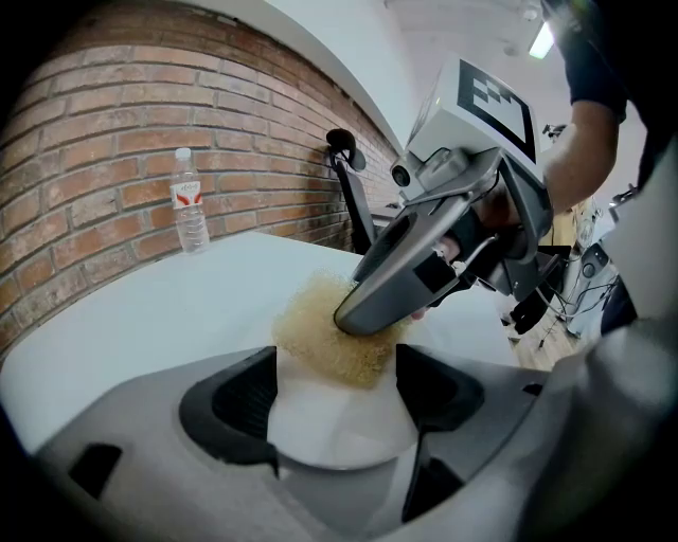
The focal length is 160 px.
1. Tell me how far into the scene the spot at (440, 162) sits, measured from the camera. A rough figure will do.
0.09 m
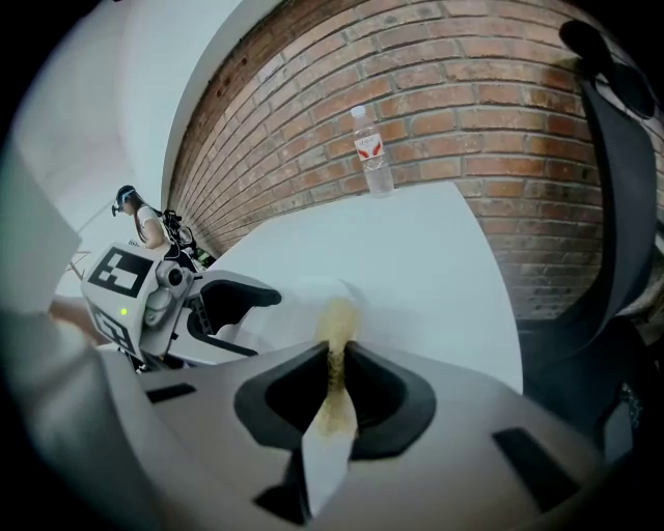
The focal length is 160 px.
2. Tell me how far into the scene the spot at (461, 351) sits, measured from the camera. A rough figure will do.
0.09 m
